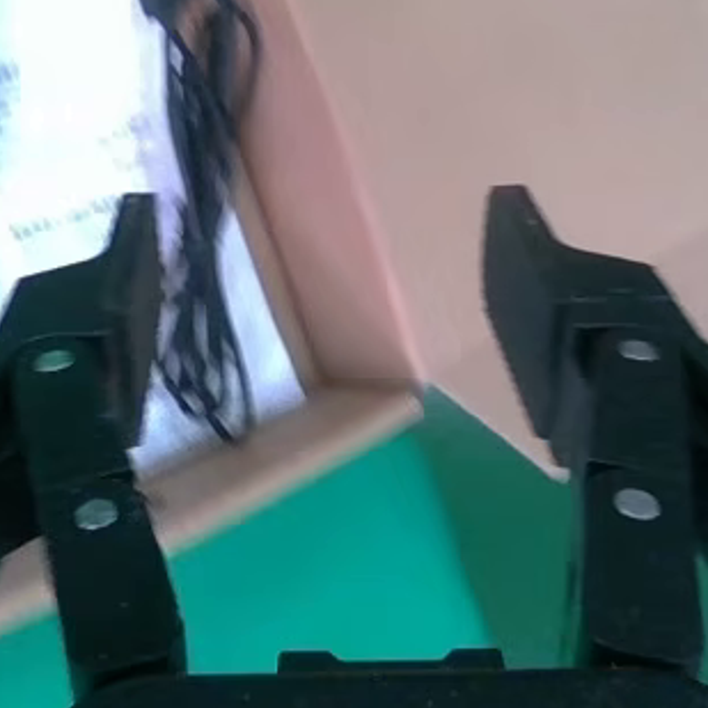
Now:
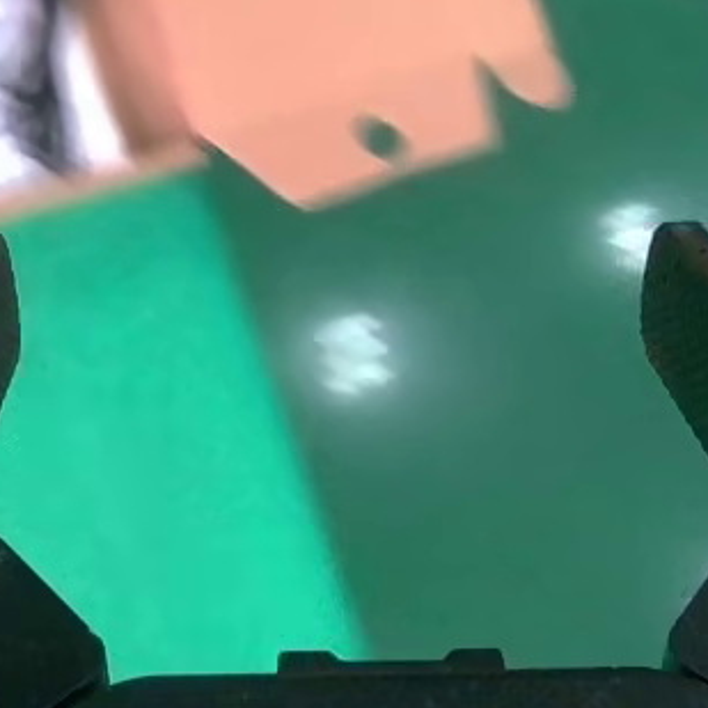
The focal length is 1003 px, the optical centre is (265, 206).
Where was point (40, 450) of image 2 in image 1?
out of view
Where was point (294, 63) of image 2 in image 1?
hidden
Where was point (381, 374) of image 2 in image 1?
hidden
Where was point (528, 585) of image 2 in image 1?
out of view
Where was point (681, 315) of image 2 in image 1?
on the gripper
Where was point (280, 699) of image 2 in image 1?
on the gripper
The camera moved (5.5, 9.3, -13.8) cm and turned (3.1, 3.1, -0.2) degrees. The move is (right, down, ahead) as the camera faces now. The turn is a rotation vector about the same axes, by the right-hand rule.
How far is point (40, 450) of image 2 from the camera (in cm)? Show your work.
Same point in image 1: out of view, so can't triangulate
Estimated depth ≈ 43.7 cm
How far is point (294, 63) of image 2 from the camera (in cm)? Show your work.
Same point in image 1: hidden, so can't triangulate
Estimated depth ≈ 46.4 cm
